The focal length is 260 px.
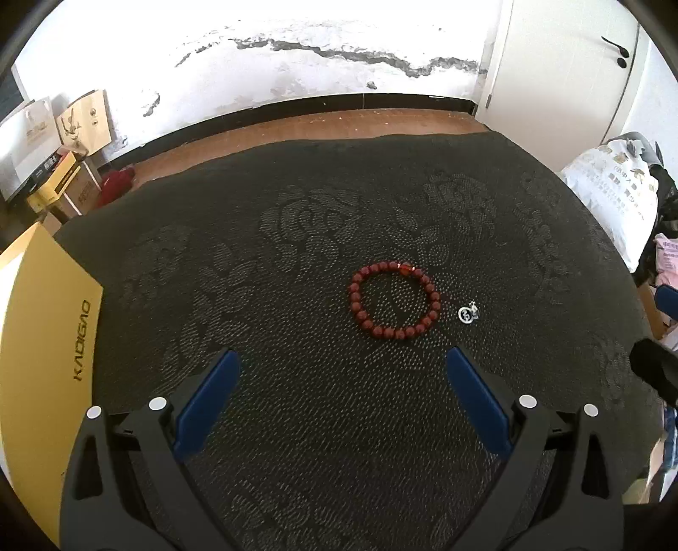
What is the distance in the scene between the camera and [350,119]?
121.6cm

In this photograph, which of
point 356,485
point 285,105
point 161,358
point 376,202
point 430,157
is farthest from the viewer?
point 285,105

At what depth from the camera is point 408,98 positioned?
1272 millimetres

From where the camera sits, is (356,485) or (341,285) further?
(341,285)

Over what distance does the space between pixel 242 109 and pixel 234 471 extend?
1480 millimetres

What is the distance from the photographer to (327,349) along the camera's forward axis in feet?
0.545

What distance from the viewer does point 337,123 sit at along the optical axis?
119.0 centimetres

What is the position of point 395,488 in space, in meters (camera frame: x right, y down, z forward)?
(0.034, 0.131, 0.117)

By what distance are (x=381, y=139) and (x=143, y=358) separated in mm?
358

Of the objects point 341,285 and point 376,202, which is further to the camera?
point 376,202

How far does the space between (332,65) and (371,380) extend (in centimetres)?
145.5

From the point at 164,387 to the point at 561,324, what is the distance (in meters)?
0.334

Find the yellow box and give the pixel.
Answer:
(47, 339)

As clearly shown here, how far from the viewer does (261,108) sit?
1141 millimetres

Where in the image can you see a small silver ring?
(467, 314)

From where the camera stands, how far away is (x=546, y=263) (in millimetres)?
206

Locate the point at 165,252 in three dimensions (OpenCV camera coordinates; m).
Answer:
(-0.167, -0.021, 0.207)

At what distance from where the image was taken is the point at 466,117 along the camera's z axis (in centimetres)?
135.8

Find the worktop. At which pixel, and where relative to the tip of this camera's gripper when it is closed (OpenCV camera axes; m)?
(297,237), offset (-0.035, -0.066, 0.084)

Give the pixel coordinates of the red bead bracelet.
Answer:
(394,300)

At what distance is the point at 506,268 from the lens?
0.661 feet
